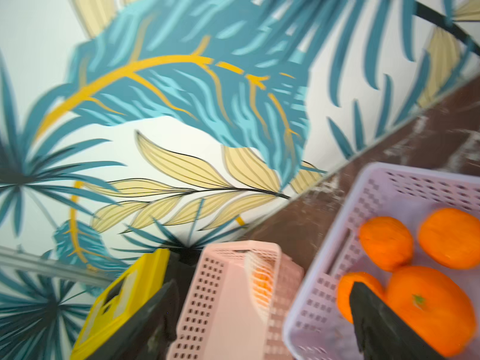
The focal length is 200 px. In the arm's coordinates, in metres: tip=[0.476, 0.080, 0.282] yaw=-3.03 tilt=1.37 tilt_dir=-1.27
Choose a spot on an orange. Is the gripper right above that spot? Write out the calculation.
Orange: at (431, 308)
Where the gripper would land: below the image
Error right in the image: about 0.038 m
Error up in the image: about 0.031 m
Image right, in the arm's axes = (cos(yaw), sin(yaw)) = (cos(-3.03), sin(-3.03)) = (-0.994, -0.111)
Image up, in the arm's axes = (-sin(yaw), cos(yaw)) = (0.111, -0.994)
Move = error right * image right + error up * image up = 0.038 * (-0.994, -0.111) + 0.031 * (0.111, -0.994) = (-0.034, -0.035) m
Target = tip + move = (0.476, 0.080) + (-0.034, -0.035) = (0.442, 0.045) m
Length of the move = sqrt((-0.034)^2 + (-0.035)^2) = 0.049 m
Lined up (within 0.02 m)? 0.049 >= 0.02, so no
